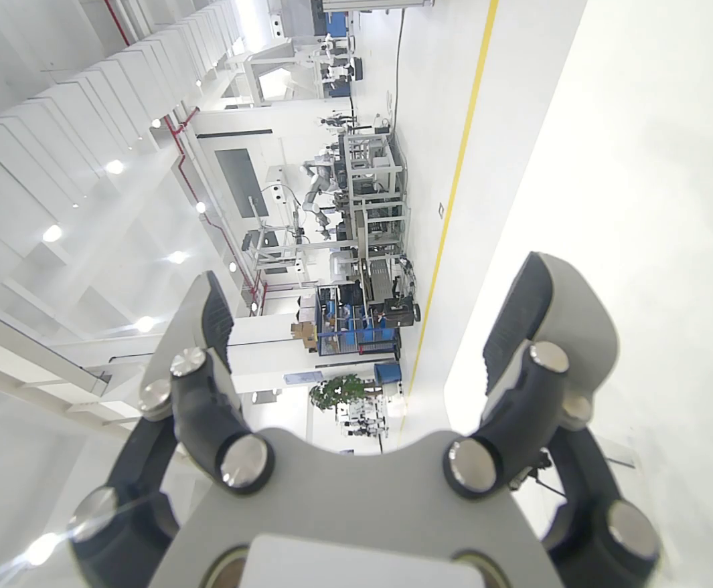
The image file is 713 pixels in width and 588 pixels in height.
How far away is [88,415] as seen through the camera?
5436 mm

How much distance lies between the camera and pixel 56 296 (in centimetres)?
383.9

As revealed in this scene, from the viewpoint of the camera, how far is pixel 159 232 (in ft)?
17.141

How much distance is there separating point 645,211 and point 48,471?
22.213ft

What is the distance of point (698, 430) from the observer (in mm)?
212

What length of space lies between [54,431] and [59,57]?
5.179 metres

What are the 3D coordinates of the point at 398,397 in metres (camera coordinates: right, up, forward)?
(0.864, -2.023, 6.416)

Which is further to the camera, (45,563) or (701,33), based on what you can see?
(45,563)

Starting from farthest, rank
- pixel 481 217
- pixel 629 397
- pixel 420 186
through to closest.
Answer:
1. pixel 420 186
2. pixel 481 217
3. pixel 629 397

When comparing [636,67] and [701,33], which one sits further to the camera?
[636,67]

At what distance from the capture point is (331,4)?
2.133 metres

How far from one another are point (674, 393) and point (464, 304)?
2437 millimetres

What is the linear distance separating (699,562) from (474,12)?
242.5 cm

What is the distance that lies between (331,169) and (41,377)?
5.022m

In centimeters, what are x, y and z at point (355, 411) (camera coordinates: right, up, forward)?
(-0.9, -247.8, 695.8)

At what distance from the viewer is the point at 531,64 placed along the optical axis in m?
1.227

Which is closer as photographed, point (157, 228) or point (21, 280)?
point (21, 280)

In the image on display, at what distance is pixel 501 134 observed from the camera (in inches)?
61.37

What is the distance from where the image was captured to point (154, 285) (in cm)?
555.3

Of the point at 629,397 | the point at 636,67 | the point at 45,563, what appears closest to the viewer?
the point at 636,67

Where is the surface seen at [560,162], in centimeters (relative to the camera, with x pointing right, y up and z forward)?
(21.0, 13.7, 28.5)

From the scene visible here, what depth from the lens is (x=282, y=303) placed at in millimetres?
7098

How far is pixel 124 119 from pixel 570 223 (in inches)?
202.71
